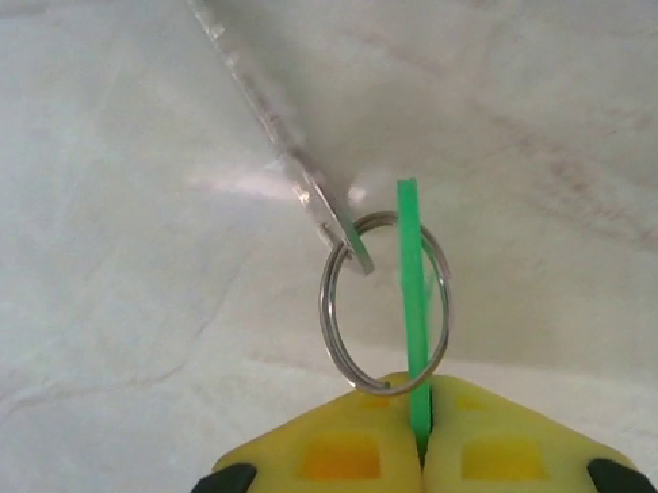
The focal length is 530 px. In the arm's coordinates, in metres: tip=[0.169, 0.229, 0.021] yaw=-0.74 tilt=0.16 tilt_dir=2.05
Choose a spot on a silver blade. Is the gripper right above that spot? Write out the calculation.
Silver blade: pixel (255, 102)
Spot straight below the gripper: (428, 357)
Offset right in the picture ≈ -0.028 m
Offset up in the picture ≈ 0.050 m
Picture right, in the arm's axes = (cos(yaw), sin(yaw)) = (cos(-0.74), sin(-0.74)) = (0.738, -0.674)
Picture up, in the arm's axes = (-sin(yaw), cos(yaw)) = (0.674, 0.738)
Move = offset right × picture right + offset up × picture up = -0.028 × (0.738, -0.674) + 0.050 × (0.674, 0.738) = (0.013, 0.056) m
Target = tip + move = (0.169, 0.229) + (0.013, 0.056) = (0.182, 0.285) m
Length of the move = √(0.013² + 0.056²) = 0.057 m
Lined up (within 0.02 m)? 0.057 ≥ 0.02, so no
